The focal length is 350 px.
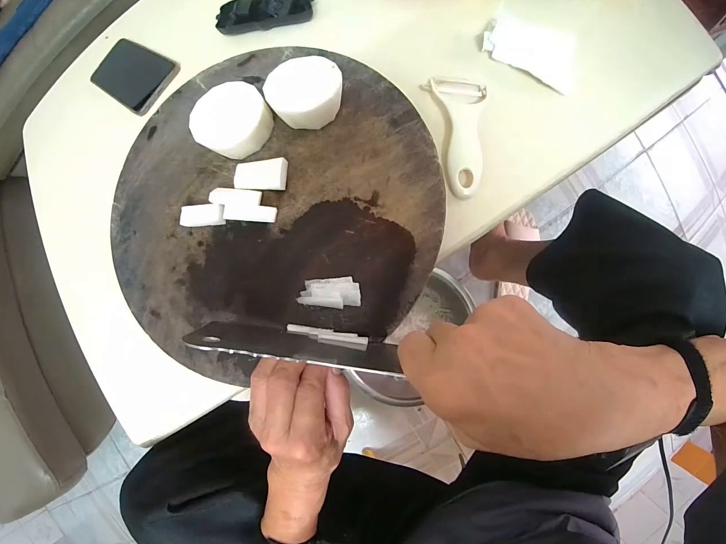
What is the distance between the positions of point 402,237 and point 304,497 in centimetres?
23.3

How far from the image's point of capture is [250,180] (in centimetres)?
26.2

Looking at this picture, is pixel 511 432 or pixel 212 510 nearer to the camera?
pixel 511 432

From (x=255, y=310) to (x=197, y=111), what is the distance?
173 millimetres

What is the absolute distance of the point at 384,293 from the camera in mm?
264

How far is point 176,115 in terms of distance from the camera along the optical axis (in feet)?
0.920

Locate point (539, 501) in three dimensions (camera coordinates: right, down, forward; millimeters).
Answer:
(191, 233, 273)

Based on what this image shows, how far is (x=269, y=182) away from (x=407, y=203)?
4.27 inches

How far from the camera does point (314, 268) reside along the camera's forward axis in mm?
271

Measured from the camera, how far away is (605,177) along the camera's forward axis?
2.402ft

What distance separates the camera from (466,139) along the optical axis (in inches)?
11.31

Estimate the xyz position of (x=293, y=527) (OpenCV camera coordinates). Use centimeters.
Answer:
(-5.9, 22.6, 24.6)

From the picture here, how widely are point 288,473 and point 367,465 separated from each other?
0.800 feet

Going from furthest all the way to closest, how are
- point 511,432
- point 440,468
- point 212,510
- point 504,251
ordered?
point 504,251 > point 440,468 > point 212,510 > point 511,432

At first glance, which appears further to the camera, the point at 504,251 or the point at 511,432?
the point at 504,251

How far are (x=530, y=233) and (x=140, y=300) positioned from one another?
73.6 centimetres

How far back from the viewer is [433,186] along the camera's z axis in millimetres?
264

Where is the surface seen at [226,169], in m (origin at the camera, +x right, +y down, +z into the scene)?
(-0.116, -0.090, 0.278)

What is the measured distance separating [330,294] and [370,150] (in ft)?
0.393

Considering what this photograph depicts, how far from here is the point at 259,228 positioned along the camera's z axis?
0.273m

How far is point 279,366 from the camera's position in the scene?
23.0 centimetres

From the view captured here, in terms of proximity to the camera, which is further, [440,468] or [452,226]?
[440,468]

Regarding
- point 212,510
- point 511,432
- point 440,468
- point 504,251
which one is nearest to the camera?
point 511,432
